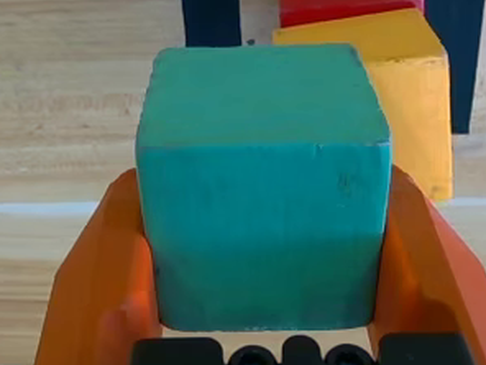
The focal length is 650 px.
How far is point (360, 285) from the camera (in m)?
0.116
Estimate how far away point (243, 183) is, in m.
0.106
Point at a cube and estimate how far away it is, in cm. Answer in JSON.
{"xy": [260, 183], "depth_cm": 10.6}
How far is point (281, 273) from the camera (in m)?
0.114
